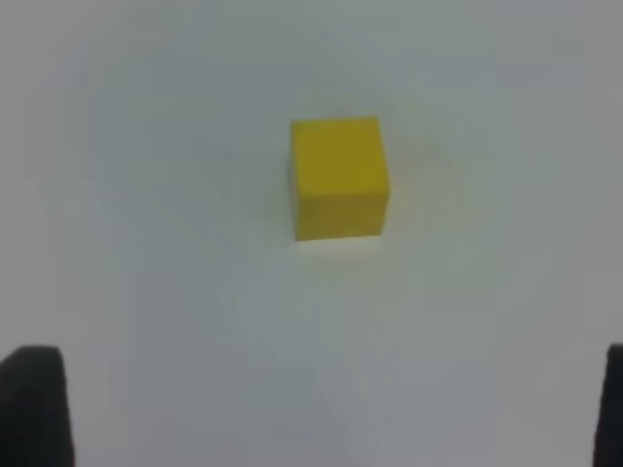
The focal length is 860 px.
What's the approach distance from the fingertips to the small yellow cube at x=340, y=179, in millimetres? 228 mm along the approach axis.
